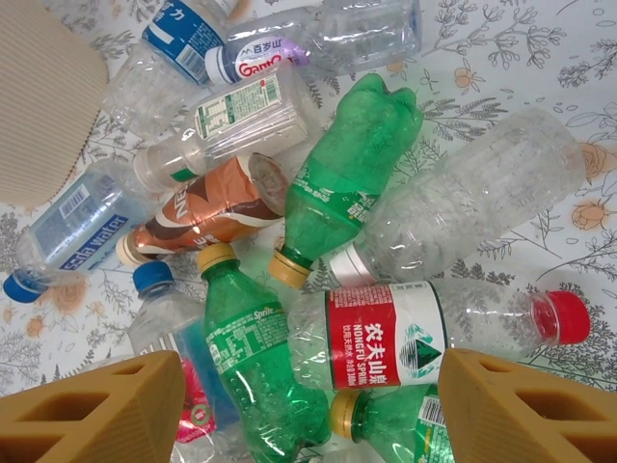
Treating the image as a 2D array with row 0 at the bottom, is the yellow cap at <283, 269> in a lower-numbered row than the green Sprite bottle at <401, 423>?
no
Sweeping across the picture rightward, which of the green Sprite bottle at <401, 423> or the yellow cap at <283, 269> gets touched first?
the yellow cap
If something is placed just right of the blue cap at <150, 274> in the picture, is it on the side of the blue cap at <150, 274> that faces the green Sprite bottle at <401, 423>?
yes
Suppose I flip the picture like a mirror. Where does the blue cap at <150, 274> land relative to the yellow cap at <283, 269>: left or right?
right
